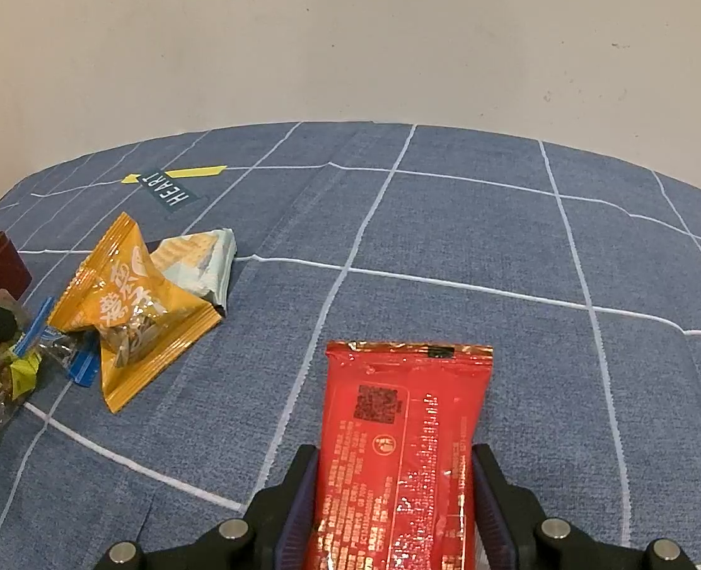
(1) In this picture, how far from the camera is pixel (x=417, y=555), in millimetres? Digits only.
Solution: 81
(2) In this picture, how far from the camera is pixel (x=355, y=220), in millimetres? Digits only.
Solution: 236
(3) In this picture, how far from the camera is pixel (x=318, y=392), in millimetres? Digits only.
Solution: 143
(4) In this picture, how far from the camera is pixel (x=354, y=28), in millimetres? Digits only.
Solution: 333
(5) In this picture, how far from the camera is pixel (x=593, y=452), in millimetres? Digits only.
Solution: 110
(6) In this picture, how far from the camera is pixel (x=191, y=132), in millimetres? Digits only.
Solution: 453
